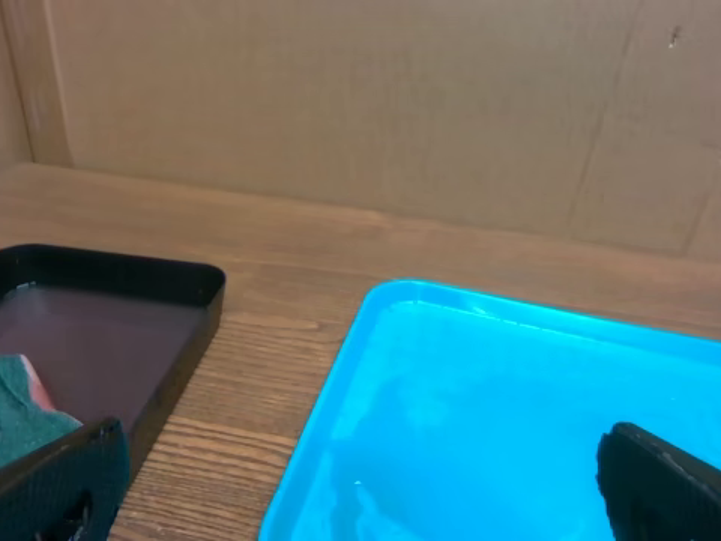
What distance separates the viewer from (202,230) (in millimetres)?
535

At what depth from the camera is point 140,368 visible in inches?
13.23

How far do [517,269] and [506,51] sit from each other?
0.24 metres

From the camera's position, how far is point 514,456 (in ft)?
0.99

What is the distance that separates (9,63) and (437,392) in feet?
2.25

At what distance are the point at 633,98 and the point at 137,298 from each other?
21.30 inches

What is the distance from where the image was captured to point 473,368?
369 mm

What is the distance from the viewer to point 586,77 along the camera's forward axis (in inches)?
20.66

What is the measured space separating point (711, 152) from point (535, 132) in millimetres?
195

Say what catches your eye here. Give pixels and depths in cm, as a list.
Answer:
- cardboard wall [409,105]: 56.8 cm

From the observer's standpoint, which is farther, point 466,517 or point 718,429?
point 718,429

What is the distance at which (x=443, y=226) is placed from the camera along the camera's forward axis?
0.60 m

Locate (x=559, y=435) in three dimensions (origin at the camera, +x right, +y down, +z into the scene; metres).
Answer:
(0.132, 0.109, 0.319)

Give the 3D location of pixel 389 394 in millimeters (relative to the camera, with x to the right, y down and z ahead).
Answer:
(20, 86, 337)

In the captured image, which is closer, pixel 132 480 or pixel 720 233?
pixel 132 480

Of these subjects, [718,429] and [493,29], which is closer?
[718,429]

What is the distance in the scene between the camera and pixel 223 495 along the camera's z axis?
264 millimetres

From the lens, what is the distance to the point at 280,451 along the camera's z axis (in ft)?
0.96
